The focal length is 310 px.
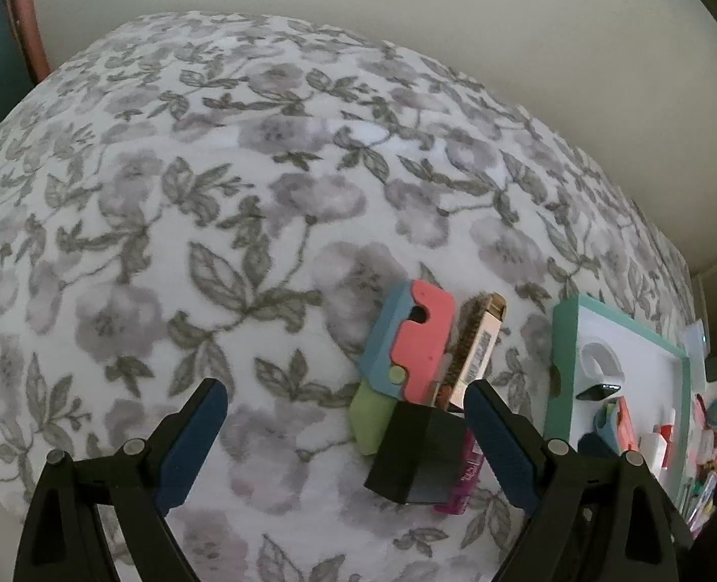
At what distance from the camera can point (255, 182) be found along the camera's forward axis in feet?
0.691

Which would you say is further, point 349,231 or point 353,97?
point 353,97

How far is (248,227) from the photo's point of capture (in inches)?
7.73

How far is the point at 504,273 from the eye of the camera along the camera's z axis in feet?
0.737

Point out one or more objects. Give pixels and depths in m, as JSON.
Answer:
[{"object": "beige brush-like bar", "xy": [477, 349], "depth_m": 0.175}, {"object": "black block", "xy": [416, 461], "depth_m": 0.127}, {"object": "magenta tube", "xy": [466, 481], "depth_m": 0.154}, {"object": "floral bedspread", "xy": [193, 202], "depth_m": 0.195}, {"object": "coral-and-blue case", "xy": [411, 344], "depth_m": 0.169}, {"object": "teal tray", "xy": [560, 385], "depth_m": 0.183}]

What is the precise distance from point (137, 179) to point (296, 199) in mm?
136

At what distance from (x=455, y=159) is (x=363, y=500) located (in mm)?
276

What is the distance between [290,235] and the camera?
0.200 m

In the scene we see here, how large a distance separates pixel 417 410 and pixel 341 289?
8.8 cm

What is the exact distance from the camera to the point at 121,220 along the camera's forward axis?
178 millimetres

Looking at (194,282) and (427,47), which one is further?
(427,47)

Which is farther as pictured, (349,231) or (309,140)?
(309,140)

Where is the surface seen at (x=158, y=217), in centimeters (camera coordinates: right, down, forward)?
(-14.3, -5.4, 18.5)

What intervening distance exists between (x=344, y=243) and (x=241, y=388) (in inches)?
4.44

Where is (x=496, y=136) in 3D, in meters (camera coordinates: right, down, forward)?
(0.156, -0.173, 0.293)

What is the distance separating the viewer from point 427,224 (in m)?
0.225

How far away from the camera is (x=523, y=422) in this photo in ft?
0.267

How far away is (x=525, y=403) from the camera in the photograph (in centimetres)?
19.0
